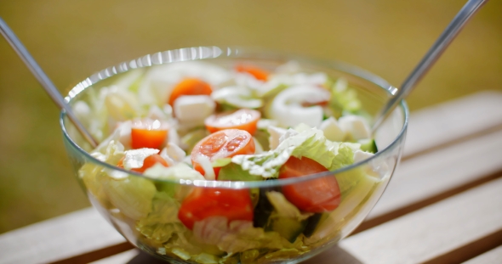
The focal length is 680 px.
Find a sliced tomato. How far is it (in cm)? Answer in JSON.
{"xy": [215, 205], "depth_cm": 33.6}
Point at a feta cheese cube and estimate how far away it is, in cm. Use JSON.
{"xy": [194, 108], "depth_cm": 45.3}
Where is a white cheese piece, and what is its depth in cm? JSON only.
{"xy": [173, 172], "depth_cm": 34.7}
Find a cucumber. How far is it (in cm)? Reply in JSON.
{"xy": [288, 227], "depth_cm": 34.6}
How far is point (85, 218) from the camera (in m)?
0.473
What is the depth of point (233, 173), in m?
0.365
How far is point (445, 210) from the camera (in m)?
0.464
